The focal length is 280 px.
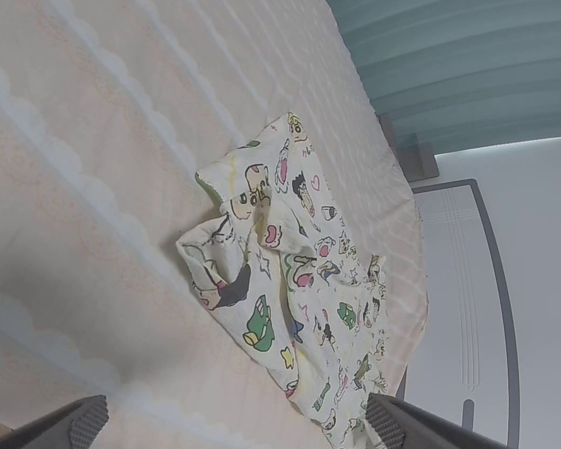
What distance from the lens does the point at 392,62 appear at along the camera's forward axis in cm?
139.5

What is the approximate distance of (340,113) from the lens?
2.181 ft

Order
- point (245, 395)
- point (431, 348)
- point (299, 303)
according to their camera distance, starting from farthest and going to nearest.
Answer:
point (431, 348)
point (299, 303)
point (245, 395)

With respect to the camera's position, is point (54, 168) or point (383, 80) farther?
point (383, 80)

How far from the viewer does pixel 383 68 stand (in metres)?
1.439

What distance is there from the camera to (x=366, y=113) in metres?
1.092

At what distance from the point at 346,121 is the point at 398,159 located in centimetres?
121.1

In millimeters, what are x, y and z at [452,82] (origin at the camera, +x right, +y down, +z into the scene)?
(985, -821, 1399)

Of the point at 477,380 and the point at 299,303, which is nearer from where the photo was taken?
the point at 299,303

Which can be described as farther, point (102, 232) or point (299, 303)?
point (299, 303)

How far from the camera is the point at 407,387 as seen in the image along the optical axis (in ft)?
3.004

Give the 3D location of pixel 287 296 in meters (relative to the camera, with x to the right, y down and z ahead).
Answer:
(0.007, 0.066, 0.251)

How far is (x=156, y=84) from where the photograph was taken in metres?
0.185

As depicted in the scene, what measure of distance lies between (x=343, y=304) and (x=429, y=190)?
4.577ft

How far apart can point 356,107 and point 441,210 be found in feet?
2.764

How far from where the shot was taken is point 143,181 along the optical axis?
161 mm

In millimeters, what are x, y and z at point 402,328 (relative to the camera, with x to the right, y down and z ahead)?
(358, 287, 739)

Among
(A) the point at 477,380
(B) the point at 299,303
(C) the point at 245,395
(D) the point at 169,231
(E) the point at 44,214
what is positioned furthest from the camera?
(A) the point at 477,380

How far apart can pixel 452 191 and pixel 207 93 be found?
1.623 metres

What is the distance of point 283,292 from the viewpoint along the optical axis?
0.246 m

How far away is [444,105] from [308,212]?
1671mm

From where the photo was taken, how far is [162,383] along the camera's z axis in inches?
5.65

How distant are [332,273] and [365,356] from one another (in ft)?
0.798
